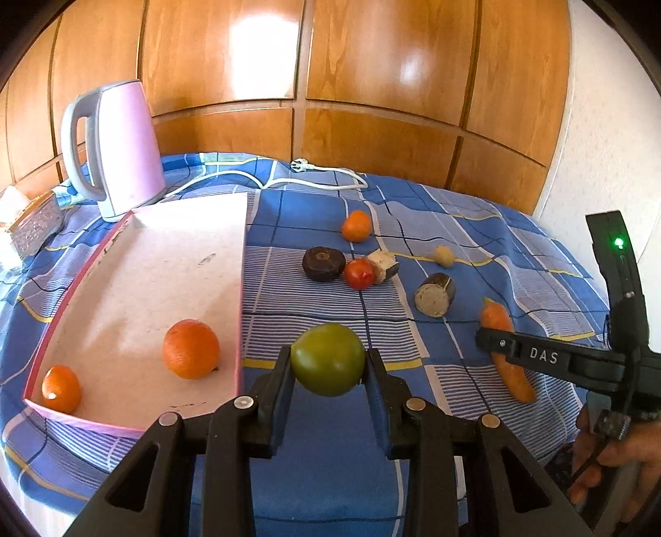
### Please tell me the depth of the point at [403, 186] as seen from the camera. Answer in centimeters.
The point at [403, 186] sits about 48.7 cm away.

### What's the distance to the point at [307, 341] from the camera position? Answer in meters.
Looks like 0.104 m.

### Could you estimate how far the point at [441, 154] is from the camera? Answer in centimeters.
Depth: 50.7 cm.

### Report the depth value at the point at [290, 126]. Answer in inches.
Roughly 17.8 in from the viewpoint.

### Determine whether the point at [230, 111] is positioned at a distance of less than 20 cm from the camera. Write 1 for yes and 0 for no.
0

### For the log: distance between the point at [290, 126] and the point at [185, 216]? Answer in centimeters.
Around 31.0 cm.

